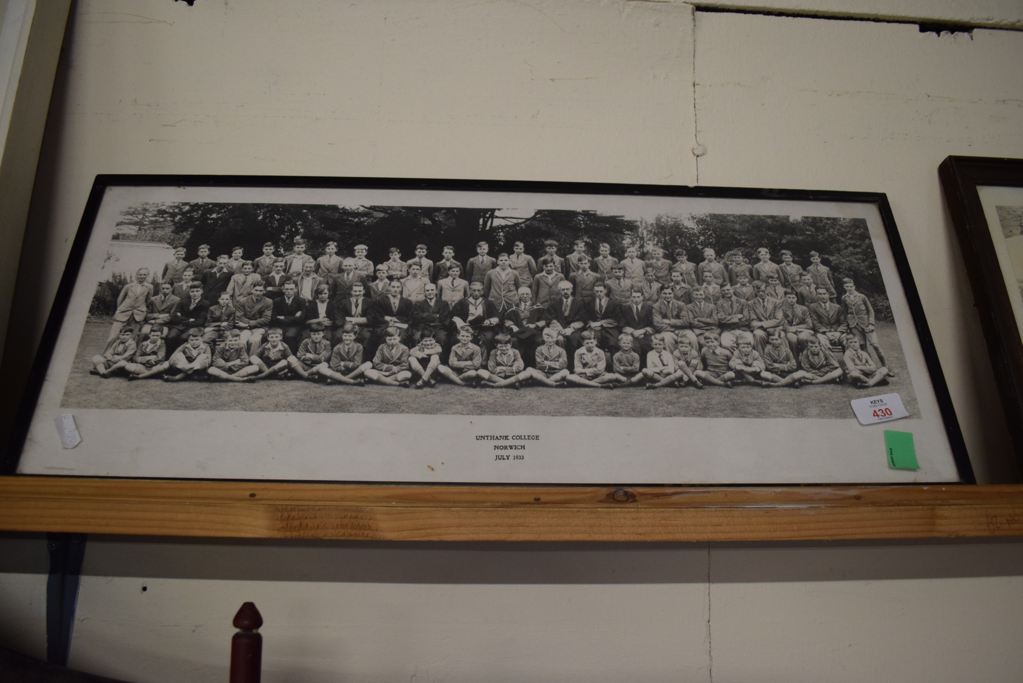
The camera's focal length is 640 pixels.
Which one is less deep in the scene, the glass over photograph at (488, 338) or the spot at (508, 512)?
spot at (508, 512)
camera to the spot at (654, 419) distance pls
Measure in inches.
21.0
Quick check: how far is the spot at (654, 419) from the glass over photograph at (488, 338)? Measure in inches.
6.1
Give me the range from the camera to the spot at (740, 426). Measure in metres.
0.534
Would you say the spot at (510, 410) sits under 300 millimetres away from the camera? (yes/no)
No
